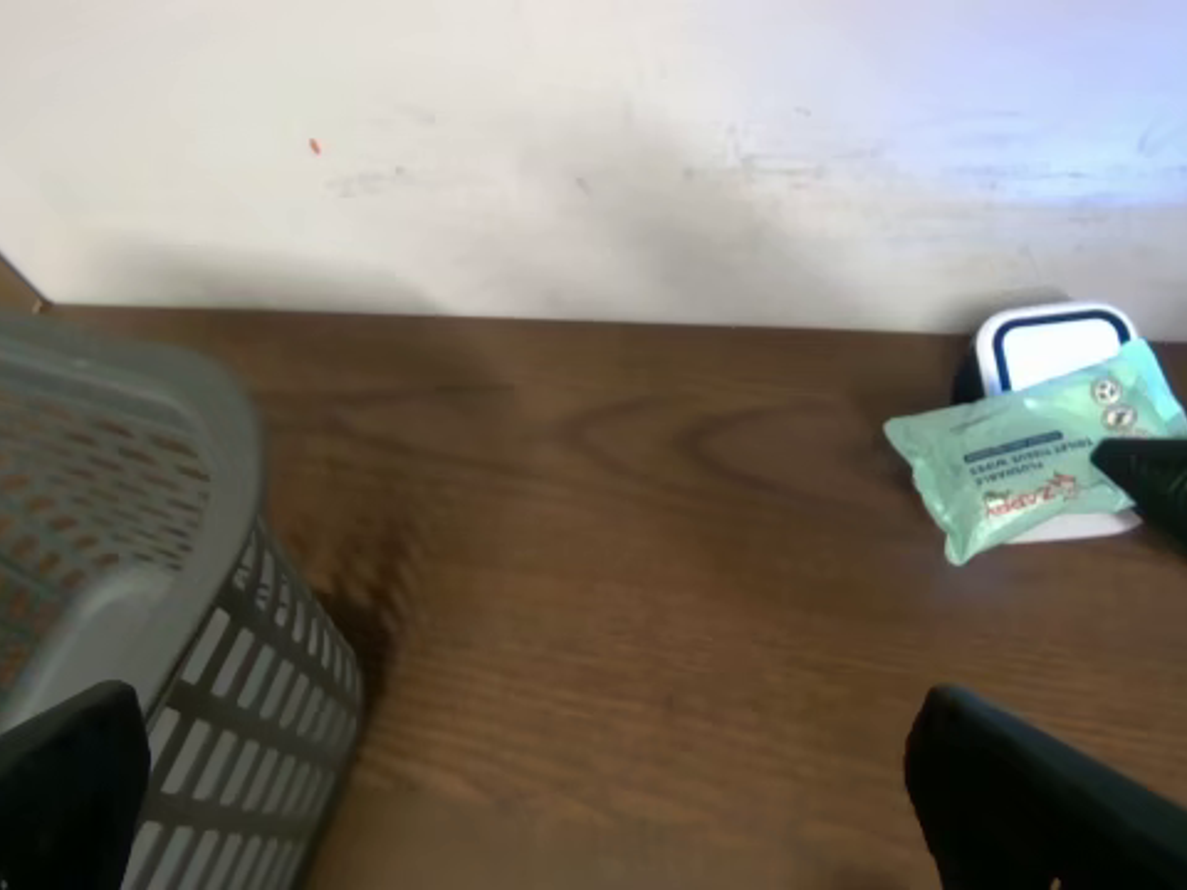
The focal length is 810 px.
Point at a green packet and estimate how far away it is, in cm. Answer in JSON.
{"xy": [995, 453], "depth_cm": 40.3}
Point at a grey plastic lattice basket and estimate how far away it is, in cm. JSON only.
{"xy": [1, 547], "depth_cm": 47.9}
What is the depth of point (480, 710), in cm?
49.3
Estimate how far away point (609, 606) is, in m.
0.51
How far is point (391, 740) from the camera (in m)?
0.49
